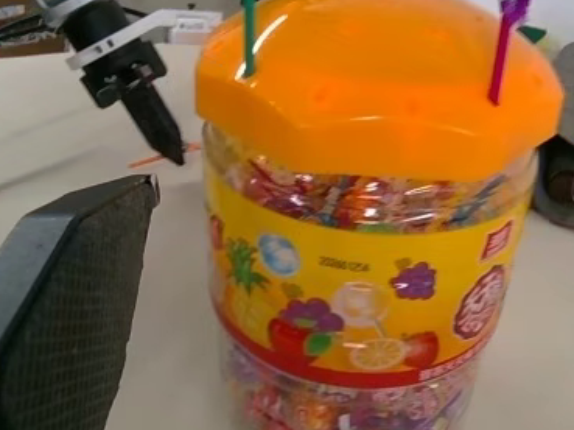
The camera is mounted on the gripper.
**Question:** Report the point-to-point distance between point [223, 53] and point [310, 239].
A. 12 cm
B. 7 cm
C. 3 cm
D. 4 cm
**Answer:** B

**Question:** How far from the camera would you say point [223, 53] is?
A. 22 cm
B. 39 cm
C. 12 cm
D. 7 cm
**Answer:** A

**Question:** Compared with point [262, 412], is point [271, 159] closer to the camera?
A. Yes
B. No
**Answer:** A

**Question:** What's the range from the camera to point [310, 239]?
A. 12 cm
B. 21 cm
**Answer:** B

